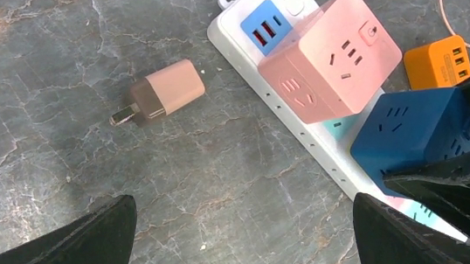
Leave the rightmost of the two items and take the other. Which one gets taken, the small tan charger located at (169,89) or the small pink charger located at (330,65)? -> the small tan charger
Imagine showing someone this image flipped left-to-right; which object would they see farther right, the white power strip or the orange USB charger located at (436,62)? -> the white power strip
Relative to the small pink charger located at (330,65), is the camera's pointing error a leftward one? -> yes
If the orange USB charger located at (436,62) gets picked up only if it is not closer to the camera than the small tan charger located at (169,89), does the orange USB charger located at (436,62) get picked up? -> yes
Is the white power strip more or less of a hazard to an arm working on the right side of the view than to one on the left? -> more
